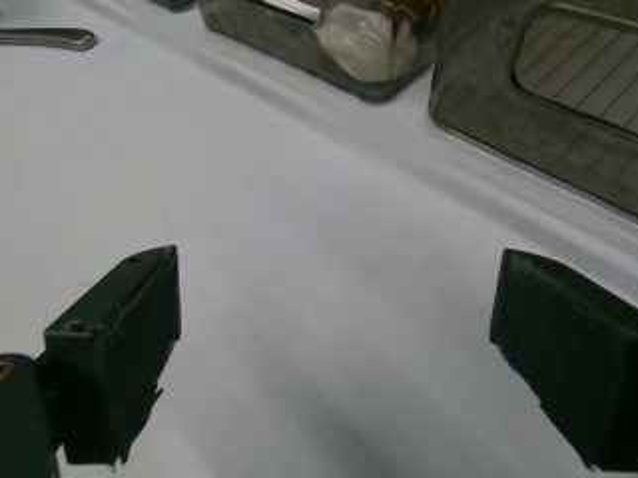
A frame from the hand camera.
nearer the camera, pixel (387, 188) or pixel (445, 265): Pixel (445, 265).
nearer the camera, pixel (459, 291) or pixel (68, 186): Pixel (459, 291).
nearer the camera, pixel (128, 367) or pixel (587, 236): Pixel (128, 367).
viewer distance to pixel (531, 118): 16.4 centimetres.
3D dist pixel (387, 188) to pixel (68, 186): 15.1 centimetres.
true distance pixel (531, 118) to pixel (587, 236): 4.7 centimetres.
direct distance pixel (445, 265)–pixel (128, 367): 11.8 centimetres.
